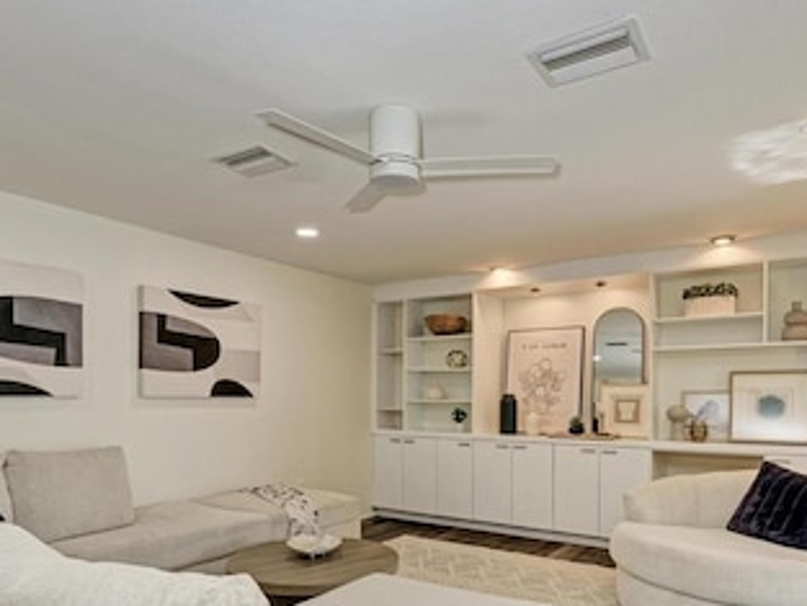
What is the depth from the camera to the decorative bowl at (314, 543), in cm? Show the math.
Opposite edges: (285, 543), (343, 539)
Physical size across the view: about 29.4 cm
Apparent size = sqrt((343 - 285)^2 + (543 - 539)^2) = 58 px
Focal length: about 620 px
Distance from the camera = focal length * physical size / apparent size = 620 * 29.4 / 58 = 314.3 cm
